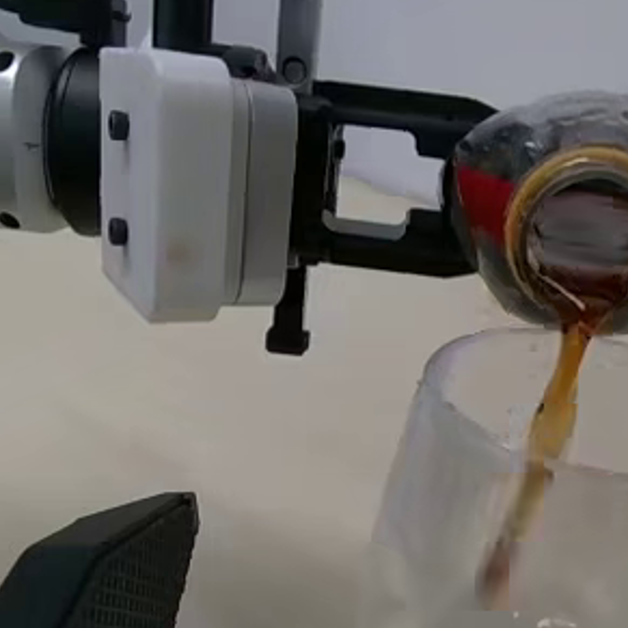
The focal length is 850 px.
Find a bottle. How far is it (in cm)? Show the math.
Location: (590, 199)
Opposite edges: (592, 93), (592, 331)
Apparent size = 331 - 93 = 238 px
Real size ≈ 4.4 cm
Depth = focal length · real size / apparent size = 850 · 4.4 / 238 = 15.7 cm
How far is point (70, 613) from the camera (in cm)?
6.8
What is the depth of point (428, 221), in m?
0.218
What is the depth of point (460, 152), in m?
0.181
